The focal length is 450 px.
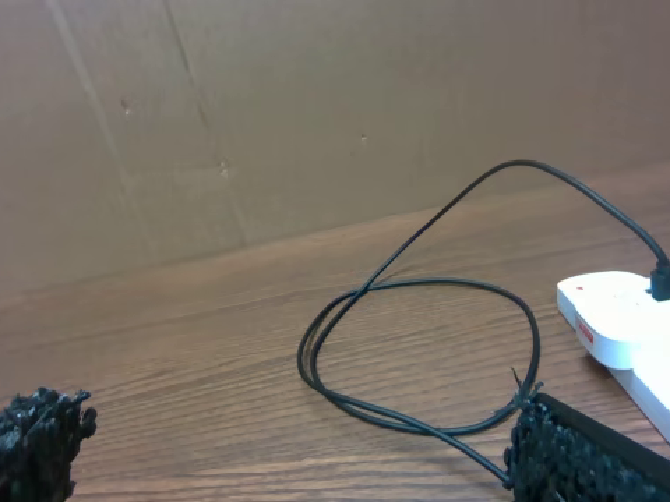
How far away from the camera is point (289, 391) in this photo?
36.9cm

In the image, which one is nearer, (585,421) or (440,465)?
(585,421)

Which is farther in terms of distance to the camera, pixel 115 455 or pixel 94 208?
pixel 94 208

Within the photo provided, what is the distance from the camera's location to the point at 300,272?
546 millimetres

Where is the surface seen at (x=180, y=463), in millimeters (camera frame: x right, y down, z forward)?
(-113, 156, 324)

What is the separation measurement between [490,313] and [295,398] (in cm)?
18.2

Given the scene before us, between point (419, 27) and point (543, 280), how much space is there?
1.060 feet

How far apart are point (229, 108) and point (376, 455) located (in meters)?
0.45

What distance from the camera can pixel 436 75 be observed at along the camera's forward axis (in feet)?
1.83

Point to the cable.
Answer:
(419,292)

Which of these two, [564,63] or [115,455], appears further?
[564,63]

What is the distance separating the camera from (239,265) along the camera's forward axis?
603 mm

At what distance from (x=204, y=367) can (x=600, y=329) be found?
1.052ft

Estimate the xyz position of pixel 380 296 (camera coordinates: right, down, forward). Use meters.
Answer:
(0.045, 0.046, 0.462)

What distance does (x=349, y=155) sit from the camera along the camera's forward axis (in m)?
0.60

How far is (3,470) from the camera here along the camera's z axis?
6.8cm

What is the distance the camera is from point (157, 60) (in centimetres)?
54.9

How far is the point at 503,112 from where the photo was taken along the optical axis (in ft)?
1.90
